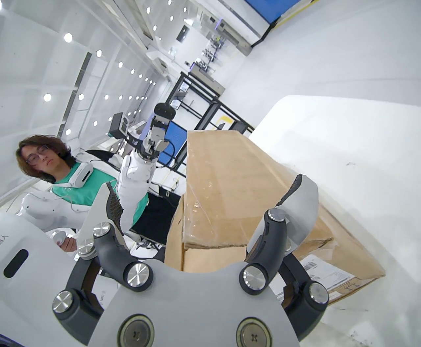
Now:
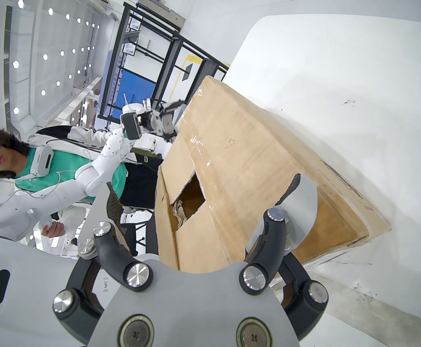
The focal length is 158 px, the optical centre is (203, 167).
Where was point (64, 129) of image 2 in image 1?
[107, 154]
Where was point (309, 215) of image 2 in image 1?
moved
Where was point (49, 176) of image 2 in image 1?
[82, 189]
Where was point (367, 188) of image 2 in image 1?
[365, 237]
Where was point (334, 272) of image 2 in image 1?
[333, 319]
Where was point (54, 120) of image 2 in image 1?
[96, 147]
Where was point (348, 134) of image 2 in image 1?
[348, 189]
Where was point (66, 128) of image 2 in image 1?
[109, 153]
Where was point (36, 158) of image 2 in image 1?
[77, 171]
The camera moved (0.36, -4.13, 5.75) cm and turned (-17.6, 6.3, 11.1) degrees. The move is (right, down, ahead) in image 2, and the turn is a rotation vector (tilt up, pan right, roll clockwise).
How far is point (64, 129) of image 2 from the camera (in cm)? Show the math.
In image 1: (107, 154)
Lens distortion: small
Without the rotation = (107, 154) rotated by (17.6, -6.3, -11.1) degrees = (69, 123)
Shift in y = 123 − 129 = -6 px, too small to triangulate
Depth by eye ≈ 80.3 cm
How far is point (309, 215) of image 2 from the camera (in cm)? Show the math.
In image 1: it moved, so can't triangulate
Depth by eye ≈ 8.2 cm
